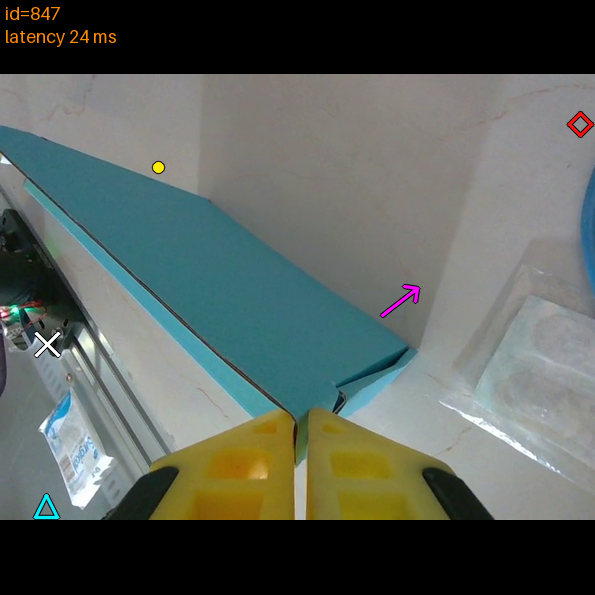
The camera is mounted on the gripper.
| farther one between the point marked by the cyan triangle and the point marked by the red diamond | The point marked by the cyan triangle. |
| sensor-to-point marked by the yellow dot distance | 326 mm. |
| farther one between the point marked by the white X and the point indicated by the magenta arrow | The point marked by the white X. |
